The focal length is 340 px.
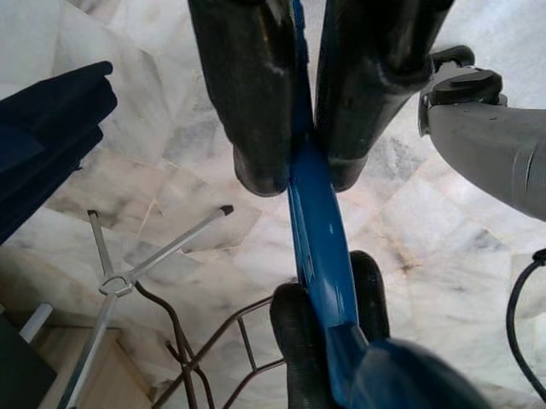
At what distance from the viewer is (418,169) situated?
0.84 m

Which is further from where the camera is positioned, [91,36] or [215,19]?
[91,36]

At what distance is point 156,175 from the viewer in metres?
0.94

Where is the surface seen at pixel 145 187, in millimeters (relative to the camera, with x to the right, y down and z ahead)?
(-369, -66, 969)

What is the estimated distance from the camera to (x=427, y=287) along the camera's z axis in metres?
1.10

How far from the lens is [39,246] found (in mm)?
1179

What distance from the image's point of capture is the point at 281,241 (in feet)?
3.43

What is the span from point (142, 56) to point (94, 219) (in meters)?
0.50

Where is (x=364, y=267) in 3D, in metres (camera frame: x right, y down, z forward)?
(0.029, 0.018, 0.108)

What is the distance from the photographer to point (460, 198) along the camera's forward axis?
0.89 m

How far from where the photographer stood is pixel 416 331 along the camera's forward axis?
1.25 m

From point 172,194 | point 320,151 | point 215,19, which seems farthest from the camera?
point 172,194

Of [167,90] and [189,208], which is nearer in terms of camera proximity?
[167,90]

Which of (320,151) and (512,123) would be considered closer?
(320,151)

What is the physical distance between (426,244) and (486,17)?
23.13 inches

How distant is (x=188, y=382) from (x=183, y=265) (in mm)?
381

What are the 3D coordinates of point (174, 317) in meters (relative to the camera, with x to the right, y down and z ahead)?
(-0.310, 0.337, 1.052)

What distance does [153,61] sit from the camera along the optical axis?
761mm

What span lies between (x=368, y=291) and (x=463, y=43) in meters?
0.76

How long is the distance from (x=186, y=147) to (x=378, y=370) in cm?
87.5

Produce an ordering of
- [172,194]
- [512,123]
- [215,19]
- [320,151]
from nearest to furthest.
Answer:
[215,19] → [320,151] → [512,123] → [172,194]

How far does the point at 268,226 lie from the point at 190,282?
0.41 metres

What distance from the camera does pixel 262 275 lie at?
1.15 metres
